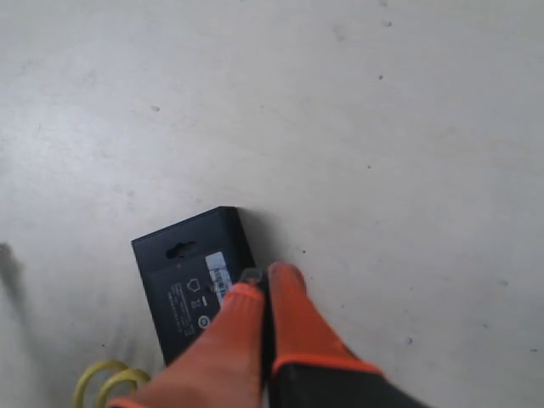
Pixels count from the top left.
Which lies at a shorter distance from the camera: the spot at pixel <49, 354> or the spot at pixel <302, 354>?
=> the spot at pixel <302, 354>
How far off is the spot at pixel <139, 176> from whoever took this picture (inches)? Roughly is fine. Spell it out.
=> ten inches
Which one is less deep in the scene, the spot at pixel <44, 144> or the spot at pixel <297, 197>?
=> the spot at pixel <297, 197>
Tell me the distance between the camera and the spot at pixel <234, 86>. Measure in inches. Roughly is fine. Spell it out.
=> nine inches
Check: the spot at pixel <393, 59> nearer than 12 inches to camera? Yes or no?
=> yes
